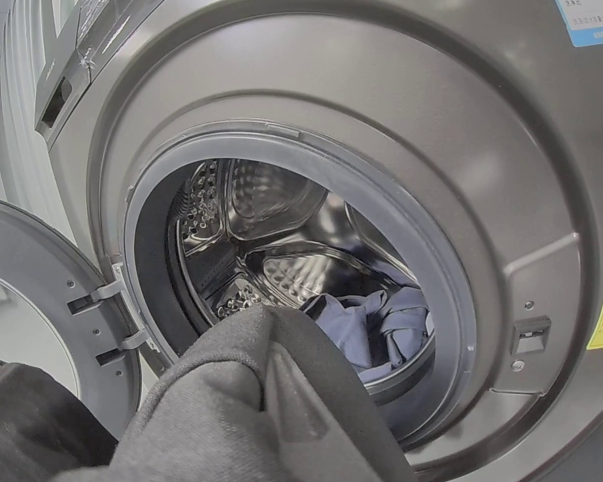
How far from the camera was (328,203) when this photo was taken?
0.434m

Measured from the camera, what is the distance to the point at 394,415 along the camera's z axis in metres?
0.203

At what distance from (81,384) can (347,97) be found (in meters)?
0.413

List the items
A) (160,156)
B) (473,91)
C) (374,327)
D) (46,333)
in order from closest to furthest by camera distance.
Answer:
(473,91)
(160,156)
(46,333)
(374,327)

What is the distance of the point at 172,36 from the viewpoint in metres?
0.120

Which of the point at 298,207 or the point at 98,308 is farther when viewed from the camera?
the point at 298,207

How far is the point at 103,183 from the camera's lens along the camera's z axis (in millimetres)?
221

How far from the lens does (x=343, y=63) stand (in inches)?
4.18

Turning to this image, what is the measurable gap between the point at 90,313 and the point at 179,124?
251mm

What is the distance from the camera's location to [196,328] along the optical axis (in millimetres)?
326

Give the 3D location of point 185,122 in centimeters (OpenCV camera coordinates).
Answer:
(-7.8, -8.2, 15.4)

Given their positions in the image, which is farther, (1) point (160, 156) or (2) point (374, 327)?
(2) point (374, 327)

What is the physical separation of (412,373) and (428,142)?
0.216 meters

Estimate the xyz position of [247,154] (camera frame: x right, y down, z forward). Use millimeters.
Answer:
(-29, -49, 138)

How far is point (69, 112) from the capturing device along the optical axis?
0.189 metres

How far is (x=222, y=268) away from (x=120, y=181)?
0.323 m

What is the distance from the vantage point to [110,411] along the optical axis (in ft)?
0.854
